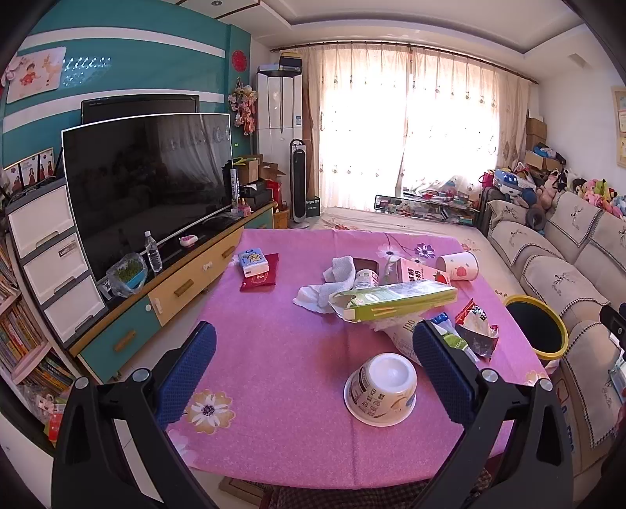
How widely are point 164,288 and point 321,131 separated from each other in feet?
8.220

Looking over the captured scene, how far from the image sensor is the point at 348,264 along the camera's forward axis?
45.6 centimetres

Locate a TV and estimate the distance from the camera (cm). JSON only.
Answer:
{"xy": [149, 188], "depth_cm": 122.4}

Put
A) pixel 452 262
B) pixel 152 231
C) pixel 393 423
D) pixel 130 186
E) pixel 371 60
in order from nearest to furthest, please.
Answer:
pixel 393 423
pixel 452 262
pixel 130 186
pixel 152 231
pixel 371 60

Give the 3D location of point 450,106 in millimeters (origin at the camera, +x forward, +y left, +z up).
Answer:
(2061, -1655, 1778)

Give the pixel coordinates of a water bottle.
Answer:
(153, 251)

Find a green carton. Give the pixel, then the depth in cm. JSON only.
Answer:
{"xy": [391, 300], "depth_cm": 27.3}

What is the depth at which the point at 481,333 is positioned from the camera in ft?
0.969

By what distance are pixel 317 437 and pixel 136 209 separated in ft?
4.927

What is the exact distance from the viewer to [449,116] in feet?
6.996

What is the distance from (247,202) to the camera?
202.5 cm

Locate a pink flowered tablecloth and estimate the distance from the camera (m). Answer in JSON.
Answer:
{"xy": [282, 352], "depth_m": 0.319}

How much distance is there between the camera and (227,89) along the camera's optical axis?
73.47 inches

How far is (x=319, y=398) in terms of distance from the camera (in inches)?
10.04

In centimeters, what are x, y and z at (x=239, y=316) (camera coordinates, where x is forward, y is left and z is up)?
(38.2, 11.9, -9.8)

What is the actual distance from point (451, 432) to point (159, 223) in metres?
1.707

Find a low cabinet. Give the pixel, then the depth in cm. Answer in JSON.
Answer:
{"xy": [176, 298], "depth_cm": 123.7}

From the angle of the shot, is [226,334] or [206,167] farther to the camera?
[206,167]

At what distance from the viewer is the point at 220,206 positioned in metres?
1.937

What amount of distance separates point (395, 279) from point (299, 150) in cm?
226.4

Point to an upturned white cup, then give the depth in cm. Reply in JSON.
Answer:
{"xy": [380, 388], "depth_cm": 21.3}

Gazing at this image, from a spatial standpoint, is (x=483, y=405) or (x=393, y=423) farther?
(x=393, y=423)

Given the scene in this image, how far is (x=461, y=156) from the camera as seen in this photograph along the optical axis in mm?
2319
